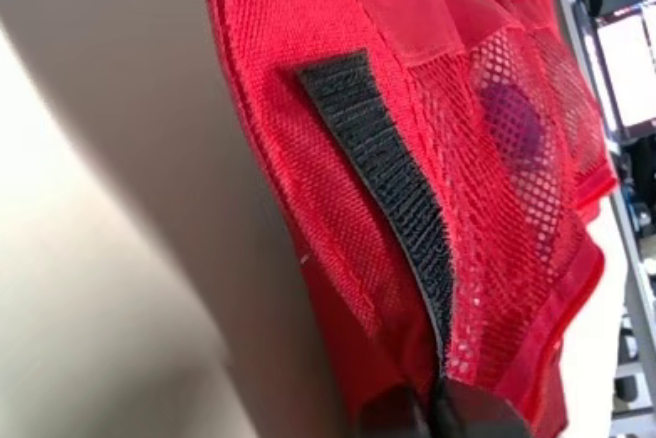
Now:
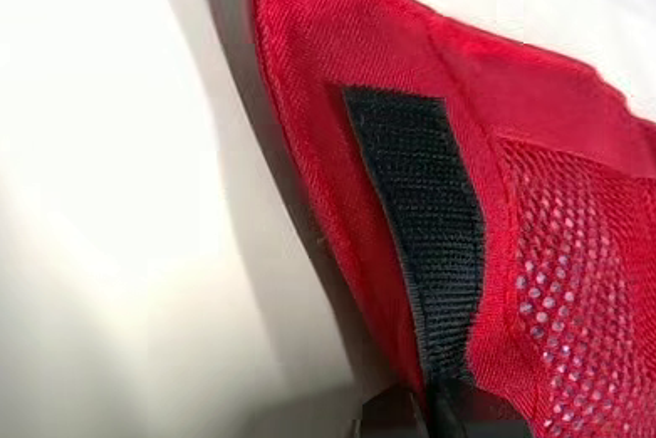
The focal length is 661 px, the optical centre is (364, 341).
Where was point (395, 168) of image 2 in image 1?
moved
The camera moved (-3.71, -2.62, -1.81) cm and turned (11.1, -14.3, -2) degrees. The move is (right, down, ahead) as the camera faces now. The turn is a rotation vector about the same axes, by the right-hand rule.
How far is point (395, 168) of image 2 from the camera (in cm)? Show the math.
In image 1: it moved, so can't triangulate
Depth by eye ≈ 10.0 cm
